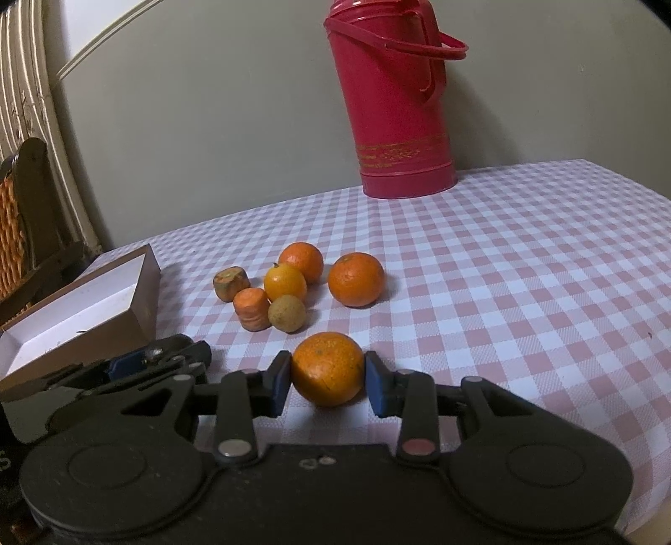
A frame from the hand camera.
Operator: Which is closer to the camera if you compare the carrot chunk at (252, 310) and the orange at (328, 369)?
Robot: The orange.
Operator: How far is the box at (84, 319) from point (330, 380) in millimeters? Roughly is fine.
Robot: 390 mm.
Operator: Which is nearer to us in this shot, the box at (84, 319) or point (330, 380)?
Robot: Point (330, 380).
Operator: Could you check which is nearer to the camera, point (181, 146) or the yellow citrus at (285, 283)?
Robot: The yellow citrus at (285, 283).
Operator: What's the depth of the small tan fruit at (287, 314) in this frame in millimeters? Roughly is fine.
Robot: 207 mm.
